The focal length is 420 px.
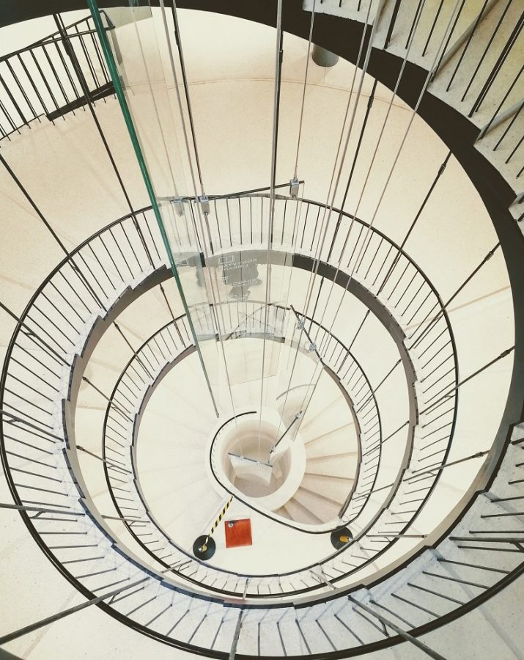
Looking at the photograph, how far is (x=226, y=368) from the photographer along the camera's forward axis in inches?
176

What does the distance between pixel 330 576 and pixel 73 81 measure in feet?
25.4

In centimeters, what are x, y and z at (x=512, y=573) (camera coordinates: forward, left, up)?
(244, -144, -140)

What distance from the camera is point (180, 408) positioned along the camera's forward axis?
23.8 feet

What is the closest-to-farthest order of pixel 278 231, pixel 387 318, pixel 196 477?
pixel 278 231 < pixel 387 318 < pixel 196 477

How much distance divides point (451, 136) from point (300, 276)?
329 centimetres

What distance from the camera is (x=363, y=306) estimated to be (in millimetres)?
6395

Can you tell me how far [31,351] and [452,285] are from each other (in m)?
5.07

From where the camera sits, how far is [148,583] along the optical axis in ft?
11.4

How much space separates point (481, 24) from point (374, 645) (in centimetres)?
396

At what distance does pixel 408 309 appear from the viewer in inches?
214

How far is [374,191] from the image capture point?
601 centimetres

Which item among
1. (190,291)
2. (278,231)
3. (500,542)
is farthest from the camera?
(278,231)

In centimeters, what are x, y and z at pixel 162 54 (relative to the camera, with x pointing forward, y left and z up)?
(618, 145, 401)

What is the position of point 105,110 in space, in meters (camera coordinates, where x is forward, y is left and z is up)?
(6.20, 2.28, 3.21)

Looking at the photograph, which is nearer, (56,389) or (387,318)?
(56,389)

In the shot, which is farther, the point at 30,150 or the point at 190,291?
the point at 30,150

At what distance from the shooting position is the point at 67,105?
604 cm

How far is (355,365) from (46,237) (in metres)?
4.55

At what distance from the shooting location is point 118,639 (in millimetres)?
3057

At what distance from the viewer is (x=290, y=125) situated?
6.36m

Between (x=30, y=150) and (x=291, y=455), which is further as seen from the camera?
(x=291, y=455)

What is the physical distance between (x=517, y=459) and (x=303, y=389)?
3335 mm
